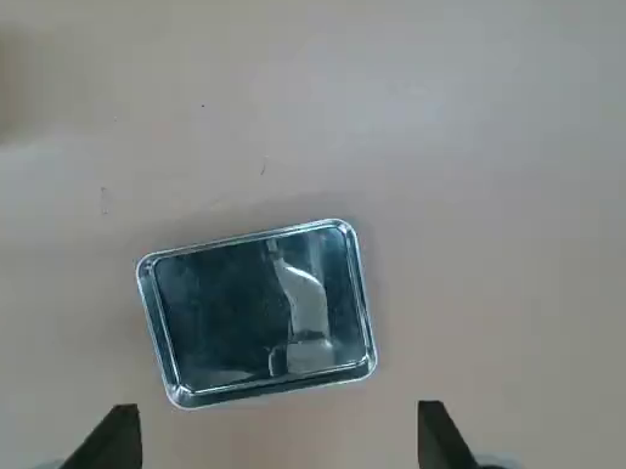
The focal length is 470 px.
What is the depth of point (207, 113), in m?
0.544
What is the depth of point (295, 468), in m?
0.621
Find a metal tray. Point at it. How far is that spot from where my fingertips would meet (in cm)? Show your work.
Where the fingertips would meet: pixel (283, 405), depth ≈ 15.6 cm
Metal tray: pixel (257, 314), depth ≈ 58.1 cm
Ahead = object depth - fingertip depth = 58.1 - 15.6 = 42.5 cm
Right of the fingertips ≈ -5.6 cm
Down from the fingertips ≈ 3.6 cm
Straight-line distance = √(ahead² + right² + down²) = √(42.5² + (-5.6)² + 3.6²) = 43.0 cm
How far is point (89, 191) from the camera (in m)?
0.559
